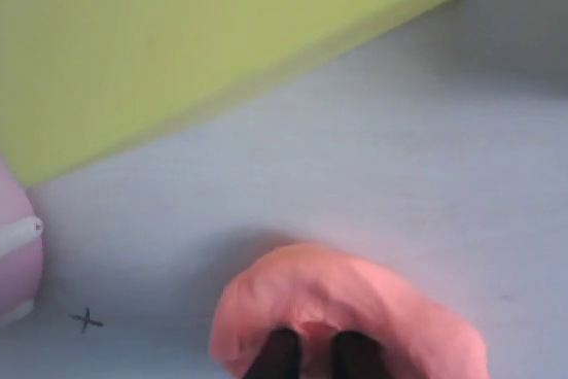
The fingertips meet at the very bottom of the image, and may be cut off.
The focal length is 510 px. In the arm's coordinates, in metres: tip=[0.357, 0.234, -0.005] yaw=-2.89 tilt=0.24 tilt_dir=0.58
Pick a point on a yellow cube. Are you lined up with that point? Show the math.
Yellow cube: pixel (138, 71)
Where the gripper would land: (318, 369)
Error right in the image: about -0.016 m
Error up in the image: about 0.072 m
Image right, in the arm's axes = (cos(yaw), sin(yaw)) = (cos(-2.89), sin(-2.89)) = (-0.969, -0.249)
Image up, in the arm's axes = (-sin(yaw), cos(yaw)) = (0.249, -0.969)
Move = error right * image right + error up * image up = -0.016 * (-0.969, -0.249) + 0.072 * (0.249, -0.969) = (0.033, -0.066) m
Target = tip + move = (0.357, 0.234) + (0.033, -0.066) = (0.390, 0.168) m
Length of the move = sqrt(0.033^2 + (-0.066)^2) = 0.074 m
Lined up (within 0.02 m)? 0.074 >= 0.02, so no
